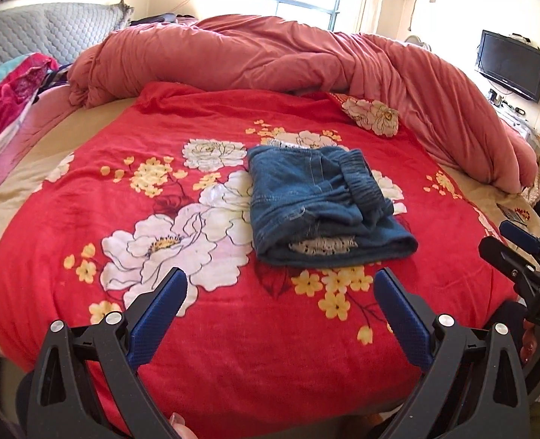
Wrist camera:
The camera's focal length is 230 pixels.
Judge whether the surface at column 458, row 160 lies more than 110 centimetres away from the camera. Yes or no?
no
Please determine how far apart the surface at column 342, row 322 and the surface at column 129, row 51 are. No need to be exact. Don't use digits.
eighty-three centimetres
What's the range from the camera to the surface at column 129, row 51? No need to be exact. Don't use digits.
forty-seven centimetres
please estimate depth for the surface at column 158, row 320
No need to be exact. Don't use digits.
eight centimetres
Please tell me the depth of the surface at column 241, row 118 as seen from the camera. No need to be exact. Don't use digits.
fifty-one centimetres
